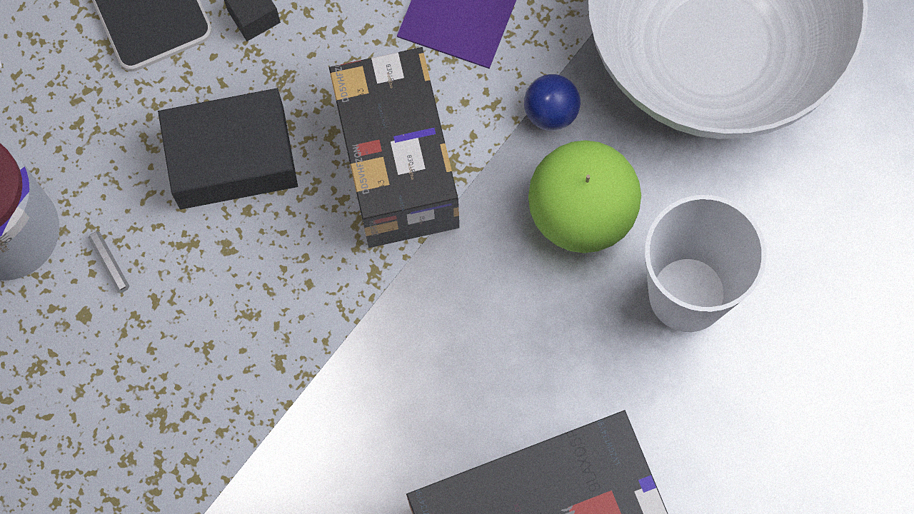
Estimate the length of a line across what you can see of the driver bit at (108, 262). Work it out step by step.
Physical size ≈ 4.8 cm
Edges: (93, 233), (124, 291)
Apparent size = sqrt((124 - 93)^2 + (291 - 233)^2) = 66 px
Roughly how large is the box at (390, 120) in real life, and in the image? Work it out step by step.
Physical size ≈ 13.0 cm
Edges: (376, 56), (416, 237)
Apparent size = sqrt((416 - 376)^2 + (237 - 56)^2) = 185 px
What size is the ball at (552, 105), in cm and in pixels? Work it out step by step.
Physical size ≈ 3.9 cm
Edges: (552, 74), (552, 130)
Apparent size = 130 - 74 = 56 px
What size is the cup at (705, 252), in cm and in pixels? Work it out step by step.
Physical size ≈ 8.8 cm
Edges: (649, 298), (751, 216)
Apparent size = sqrt((751 - 649)^2 + (298 - 216)^2) = 131 px
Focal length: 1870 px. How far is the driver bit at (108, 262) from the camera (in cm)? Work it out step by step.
Distance = focal length * physical size / apparent size = 1870 * 4.8 / 66 = 136.0 cm
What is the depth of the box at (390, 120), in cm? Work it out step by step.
Distance = focal length * physical size / apparent size = 1870 * 13.0 / 185 = 131.4 cm
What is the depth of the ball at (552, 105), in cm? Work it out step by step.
Distance = focal length * physical size / apparent size = 1870 * 3.9 / 56 = 130.2 cm
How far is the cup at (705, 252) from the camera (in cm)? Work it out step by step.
Distance = focal length * physical size / apparent size = 1870 * 8.8 / 131 = 125.6 cm
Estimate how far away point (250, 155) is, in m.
1.307
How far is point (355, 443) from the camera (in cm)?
129.4
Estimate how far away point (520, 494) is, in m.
1.222
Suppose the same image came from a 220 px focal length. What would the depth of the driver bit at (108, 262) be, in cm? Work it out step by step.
Distance = focal length * physical size / apparent size = 220 * 4.8 / 66 = 16.0 cm
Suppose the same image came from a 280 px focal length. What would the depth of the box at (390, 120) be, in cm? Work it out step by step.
Distance = focal length * physical size / apparent size = 280 * 13.0 / 185 = 19.7 cm
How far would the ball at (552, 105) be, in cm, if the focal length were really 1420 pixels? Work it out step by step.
Distance = focal length * physical size / apparent size = 1420 * 3.9 / 56 = 98.9 cm
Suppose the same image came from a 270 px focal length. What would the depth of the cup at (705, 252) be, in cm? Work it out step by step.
Distance = focal length * physical size / apparent size = 270 * 8.8 / 131 = 18.1 cm
